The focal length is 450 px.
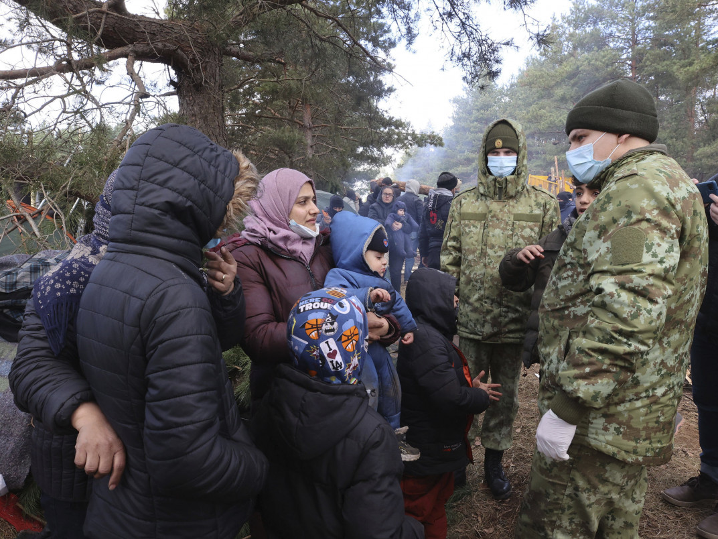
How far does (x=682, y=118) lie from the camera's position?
21691 mm

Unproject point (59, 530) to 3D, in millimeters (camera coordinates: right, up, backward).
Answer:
(-1140, -992, -1695)

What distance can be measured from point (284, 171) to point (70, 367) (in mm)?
1307

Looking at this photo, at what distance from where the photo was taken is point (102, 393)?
4.47 feet

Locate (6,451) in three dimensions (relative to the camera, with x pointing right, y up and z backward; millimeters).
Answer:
(-1777, -916, -2242)

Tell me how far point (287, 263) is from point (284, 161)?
7.60 m

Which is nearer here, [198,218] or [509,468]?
[198,218]

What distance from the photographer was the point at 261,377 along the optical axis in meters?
2.04

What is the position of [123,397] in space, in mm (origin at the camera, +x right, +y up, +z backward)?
(-697, -378, -1322)

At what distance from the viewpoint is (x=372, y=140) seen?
11.7 m

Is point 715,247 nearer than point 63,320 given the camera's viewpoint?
No

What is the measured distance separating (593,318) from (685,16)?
69.4 ft

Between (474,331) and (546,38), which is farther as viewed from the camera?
(546,38)

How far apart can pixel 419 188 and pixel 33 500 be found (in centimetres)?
1053

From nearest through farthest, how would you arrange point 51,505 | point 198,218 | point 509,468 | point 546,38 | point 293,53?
1. point 198,218
2. point 51,505
3. point 509,468
4. point 546,38
5. point 293,53

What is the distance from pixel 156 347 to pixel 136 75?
2.46 m

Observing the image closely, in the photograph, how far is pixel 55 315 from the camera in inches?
56.2

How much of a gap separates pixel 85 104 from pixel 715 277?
12.7ft

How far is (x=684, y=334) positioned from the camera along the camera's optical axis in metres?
1.78

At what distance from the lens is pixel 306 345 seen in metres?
1.53

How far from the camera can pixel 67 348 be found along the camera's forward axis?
150 centimetres

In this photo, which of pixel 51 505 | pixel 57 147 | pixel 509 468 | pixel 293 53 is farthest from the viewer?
pixel 293 53

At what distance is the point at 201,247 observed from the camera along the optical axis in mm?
1531
